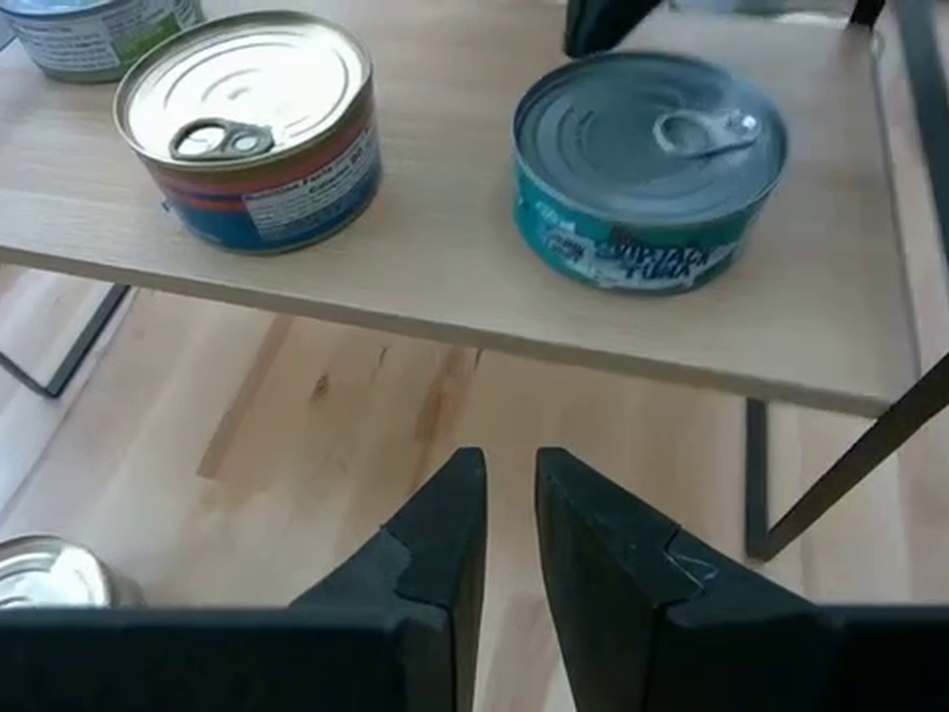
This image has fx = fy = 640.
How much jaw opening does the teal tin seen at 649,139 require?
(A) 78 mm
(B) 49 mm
(A)
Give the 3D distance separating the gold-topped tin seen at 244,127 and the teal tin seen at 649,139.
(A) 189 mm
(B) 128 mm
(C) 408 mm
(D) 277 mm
(B)
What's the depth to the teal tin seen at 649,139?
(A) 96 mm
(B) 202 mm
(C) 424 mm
(B)
